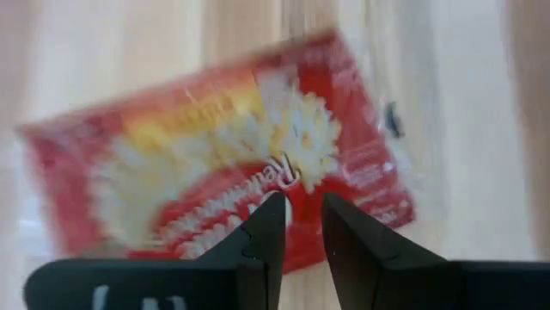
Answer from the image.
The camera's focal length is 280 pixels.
### how far do I still have to push forward to be even with the popcorn bag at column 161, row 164
(in m) Tell me briefly.
About 0.030 m.

### Which way and how far, horizontally and vertically, to line the fingers up with the popcorn bag (m)? Tell me briefly.
Move 0.067 m left and 0.004 m up.

